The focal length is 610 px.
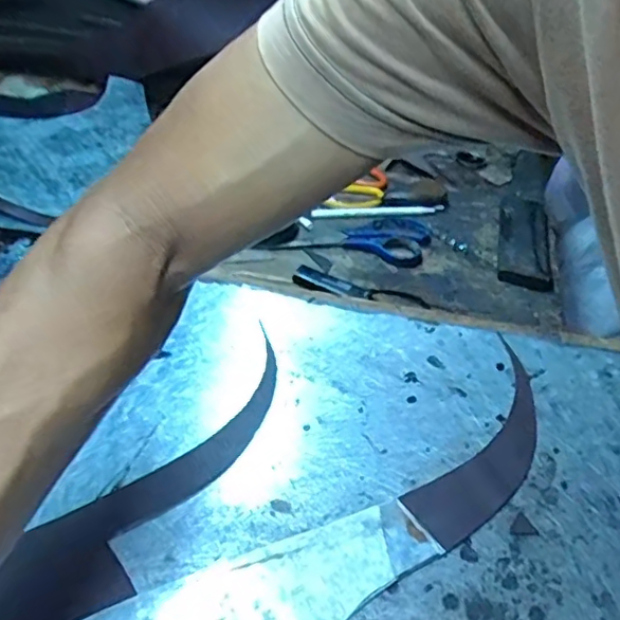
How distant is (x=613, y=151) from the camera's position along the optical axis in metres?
0.220

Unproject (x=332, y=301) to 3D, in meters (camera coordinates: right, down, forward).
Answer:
(0.021, -0.008, 0.556)

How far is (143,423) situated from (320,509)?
14.5 centimetres

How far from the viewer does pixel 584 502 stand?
418mm

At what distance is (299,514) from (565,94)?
305 millimetres

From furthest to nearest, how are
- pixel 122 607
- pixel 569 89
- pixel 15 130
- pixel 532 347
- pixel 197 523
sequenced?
1. pixel 15 130
2. pixel 532 347
3. pixel 197 523
4. pixel 122 607
5. pixel 569 89

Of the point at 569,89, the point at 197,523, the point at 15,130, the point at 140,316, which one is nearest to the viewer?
the point at 569,89

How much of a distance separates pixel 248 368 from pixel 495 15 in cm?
34.0

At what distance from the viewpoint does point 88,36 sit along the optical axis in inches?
31.91

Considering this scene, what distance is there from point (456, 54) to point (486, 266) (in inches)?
16.80

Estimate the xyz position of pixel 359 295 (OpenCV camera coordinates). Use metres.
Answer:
(0.047, -0.014, 0.582)

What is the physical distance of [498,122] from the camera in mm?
260

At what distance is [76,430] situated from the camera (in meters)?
0.280

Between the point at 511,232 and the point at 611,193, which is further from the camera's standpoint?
the point at 511,232

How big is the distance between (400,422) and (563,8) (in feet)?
1.061

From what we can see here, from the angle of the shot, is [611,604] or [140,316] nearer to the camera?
[140,316]

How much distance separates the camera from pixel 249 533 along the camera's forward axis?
40.1 centimetres

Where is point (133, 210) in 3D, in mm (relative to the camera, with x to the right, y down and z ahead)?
(-81, -46, 283)

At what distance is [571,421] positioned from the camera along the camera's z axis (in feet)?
1.516

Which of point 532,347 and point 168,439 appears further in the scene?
point 532,347

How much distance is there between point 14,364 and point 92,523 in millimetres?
182

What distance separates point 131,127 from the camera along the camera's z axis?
74.5 cm

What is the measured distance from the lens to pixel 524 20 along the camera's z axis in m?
0.214
